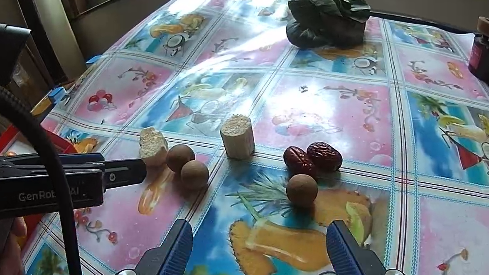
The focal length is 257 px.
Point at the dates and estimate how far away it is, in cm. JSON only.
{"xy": [313, 158], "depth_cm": 18.7}
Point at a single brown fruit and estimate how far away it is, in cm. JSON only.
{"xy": [302, 190], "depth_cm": 16.5}
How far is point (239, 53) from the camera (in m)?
0.370
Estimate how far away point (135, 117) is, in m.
0.294
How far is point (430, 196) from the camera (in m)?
0.159
